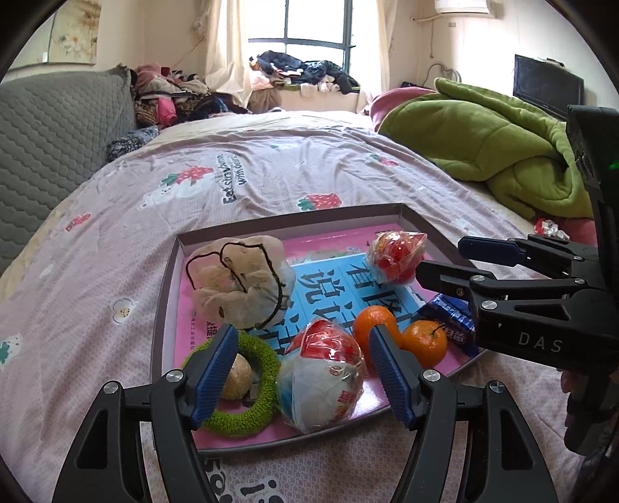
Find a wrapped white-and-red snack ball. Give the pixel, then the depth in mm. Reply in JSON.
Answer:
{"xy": [321, 377], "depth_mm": 114}

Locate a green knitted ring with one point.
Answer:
(247, 387)

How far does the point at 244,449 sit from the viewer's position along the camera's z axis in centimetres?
9.6

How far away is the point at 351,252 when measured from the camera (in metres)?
0.270

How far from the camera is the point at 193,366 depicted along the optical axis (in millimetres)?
80

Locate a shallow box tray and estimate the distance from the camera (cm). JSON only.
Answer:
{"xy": [166, 282], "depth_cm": 19.4}

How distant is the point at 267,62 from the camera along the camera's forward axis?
1.991 metres

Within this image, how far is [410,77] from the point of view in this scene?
7.075 feet

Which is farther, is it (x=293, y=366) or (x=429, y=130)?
(x=429, y=130)

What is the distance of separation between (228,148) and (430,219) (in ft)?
1.728

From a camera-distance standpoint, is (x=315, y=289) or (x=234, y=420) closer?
(x=234, y=420)

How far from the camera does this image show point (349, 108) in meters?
2.408

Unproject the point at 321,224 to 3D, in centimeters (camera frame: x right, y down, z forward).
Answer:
(1.9, -5.1, 29.2)

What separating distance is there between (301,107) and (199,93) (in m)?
1.283

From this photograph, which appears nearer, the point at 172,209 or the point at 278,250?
the point at 278,250

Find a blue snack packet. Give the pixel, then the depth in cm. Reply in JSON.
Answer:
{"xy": [452, 321], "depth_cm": 16.8}

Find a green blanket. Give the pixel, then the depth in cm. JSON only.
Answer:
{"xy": [487, 143], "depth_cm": 42.1}

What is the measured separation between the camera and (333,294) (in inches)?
8.69

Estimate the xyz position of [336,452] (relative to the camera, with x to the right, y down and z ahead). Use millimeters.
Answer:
(19, 119, 117)

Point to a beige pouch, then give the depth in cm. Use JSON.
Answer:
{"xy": [240, 282], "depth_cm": 18.3}

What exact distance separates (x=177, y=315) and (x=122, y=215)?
27.2 cm

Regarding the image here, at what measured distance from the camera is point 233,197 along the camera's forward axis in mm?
365

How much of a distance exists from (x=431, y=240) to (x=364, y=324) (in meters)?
0.178
